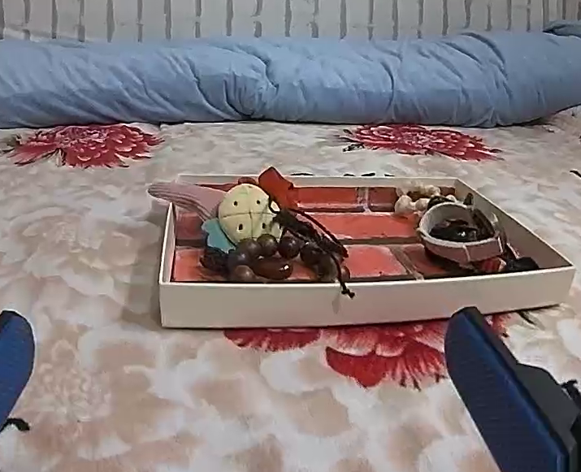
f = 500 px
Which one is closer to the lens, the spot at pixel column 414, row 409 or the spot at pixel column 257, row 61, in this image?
That's the spot at pixel column 414, row 409.
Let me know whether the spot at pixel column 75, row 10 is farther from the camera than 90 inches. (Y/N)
N
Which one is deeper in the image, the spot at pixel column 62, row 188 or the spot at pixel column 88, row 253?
The spot at pixel column 62, row 188 is farther.
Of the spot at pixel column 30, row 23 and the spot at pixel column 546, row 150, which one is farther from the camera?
I think the spot at pixel column 30, row 23.
